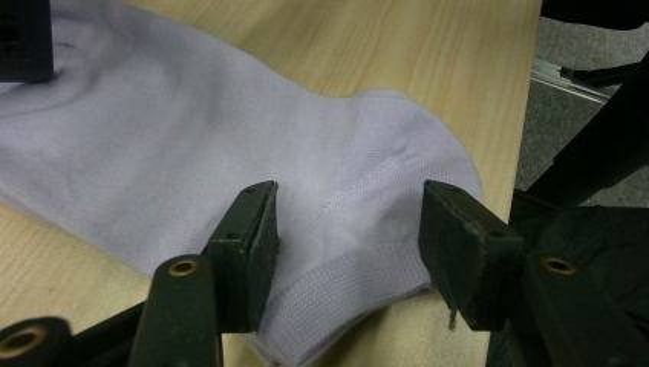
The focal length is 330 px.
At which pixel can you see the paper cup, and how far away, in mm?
The camera can't see the paper cup from here.
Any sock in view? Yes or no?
Yes
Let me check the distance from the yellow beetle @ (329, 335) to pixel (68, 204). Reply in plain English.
I can't tell, because I don't see any yellow beetle.
